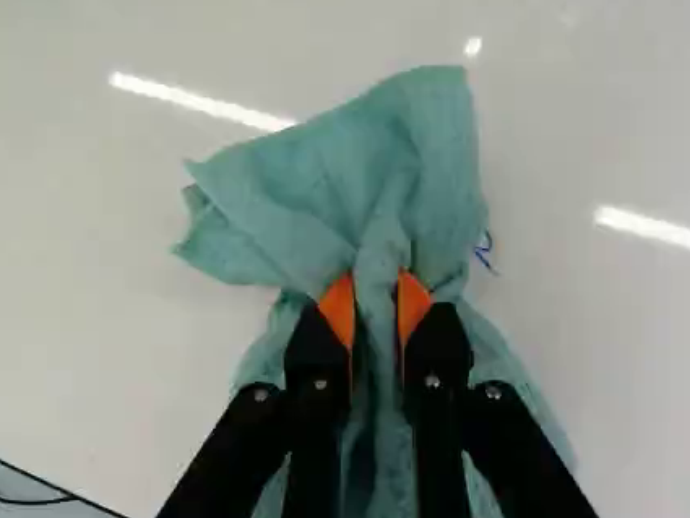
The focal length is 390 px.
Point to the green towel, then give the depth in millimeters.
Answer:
(401, 158), 167 millimeters

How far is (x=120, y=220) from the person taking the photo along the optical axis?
9.42 inches

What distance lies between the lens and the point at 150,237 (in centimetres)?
23.5

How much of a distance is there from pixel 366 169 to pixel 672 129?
18.9cm

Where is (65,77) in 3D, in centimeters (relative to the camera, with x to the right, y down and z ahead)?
(-19.1, -12.5, 26.7)

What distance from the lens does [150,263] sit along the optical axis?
0.231m

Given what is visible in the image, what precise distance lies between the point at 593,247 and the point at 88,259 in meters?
0.286

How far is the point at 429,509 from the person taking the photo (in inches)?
3.70

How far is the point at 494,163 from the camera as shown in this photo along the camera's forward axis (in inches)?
8.53

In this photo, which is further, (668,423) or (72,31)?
(72,31)

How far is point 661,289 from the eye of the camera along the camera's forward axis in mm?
191

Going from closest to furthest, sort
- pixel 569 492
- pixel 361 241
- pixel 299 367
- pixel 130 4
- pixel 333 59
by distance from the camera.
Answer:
pixel 569 492, pixel 299 367, pixel 361 241, pixel 333 59, pixel 130 4

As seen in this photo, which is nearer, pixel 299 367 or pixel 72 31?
pixel 299 367

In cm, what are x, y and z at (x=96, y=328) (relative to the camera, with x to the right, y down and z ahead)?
(-13.8, 3.8, 22.7)

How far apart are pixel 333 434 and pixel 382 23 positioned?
24.6cm

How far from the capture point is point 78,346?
22.6 cm

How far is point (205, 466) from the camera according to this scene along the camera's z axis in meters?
0.109

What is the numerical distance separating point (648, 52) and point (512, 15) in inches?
3.44
